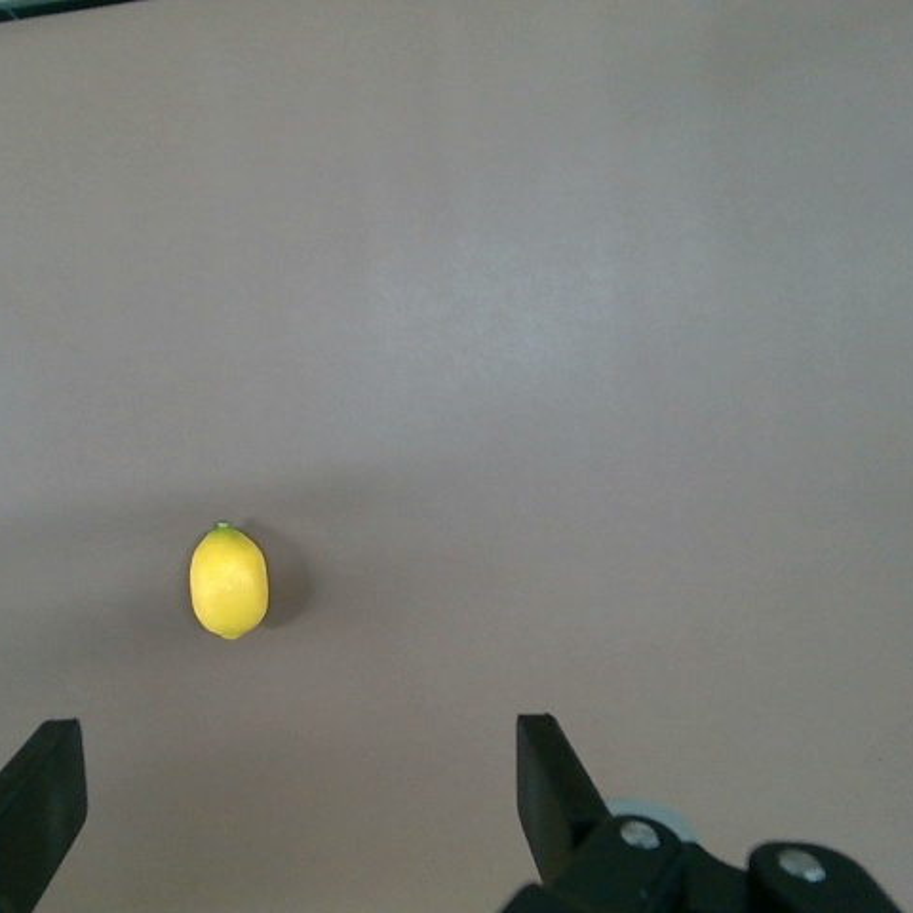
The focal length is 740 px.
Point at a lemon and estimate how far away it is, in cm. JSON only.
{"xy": [227, 582], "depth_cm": 56.6}
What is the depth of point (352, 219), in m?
0.591
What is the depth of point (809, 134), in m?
0.567
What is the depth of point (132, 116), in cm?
59.3
